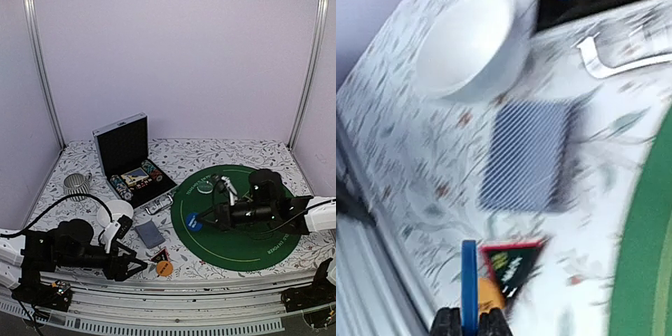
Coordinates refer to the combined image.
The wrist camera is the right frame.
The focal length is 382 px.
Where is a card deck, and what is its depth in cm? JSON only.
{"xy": [530, 153], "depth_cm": 27.5}
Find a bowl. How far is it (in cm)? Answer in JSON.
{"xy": [466, 47], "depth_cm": 38.4}
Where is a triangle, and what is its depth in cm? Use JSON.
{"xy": [511, 266], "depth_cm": 26.4}
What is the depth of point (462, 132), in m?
0.376
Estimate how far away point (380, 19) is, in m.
0.695
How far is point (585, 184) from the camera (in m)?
0.261
